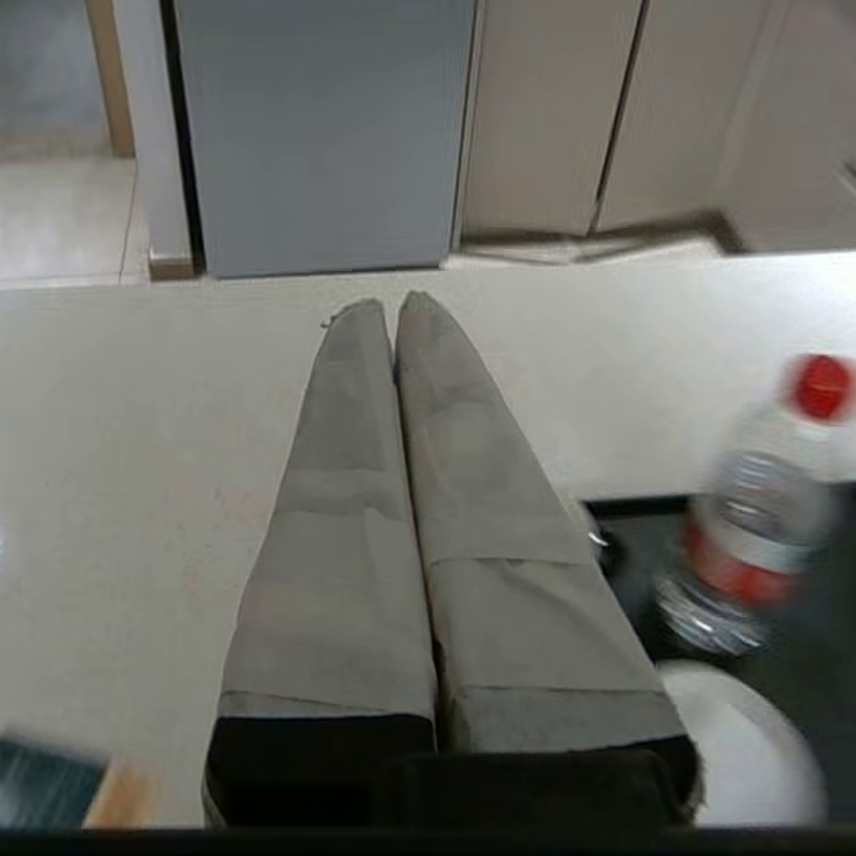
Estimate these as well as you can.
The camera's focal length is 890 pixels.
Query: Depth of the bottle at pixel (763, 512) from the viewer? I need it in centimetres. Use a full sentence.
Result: The distance between the lens and the bottle at pixel (763, 512) is 46.2 cm.
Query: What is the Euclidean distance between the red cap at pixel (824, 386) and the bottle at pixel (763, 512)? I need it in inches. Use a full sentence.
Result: Measured point to point, the red cap at pixel (824, 386) and the bottle at pixel (763, 512) are 3.0 in apart.
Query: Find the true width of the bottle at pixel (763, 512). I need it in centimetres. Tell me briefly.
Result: Edge to edge, the bottle at pixel (763, 512) spans 6.4 cm.
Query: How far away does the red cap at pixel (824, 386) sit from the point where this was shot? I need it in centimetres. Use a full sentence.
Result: In camera coordinates, the red cap at pixel (824, 386) has a depth of 42.6 cm.
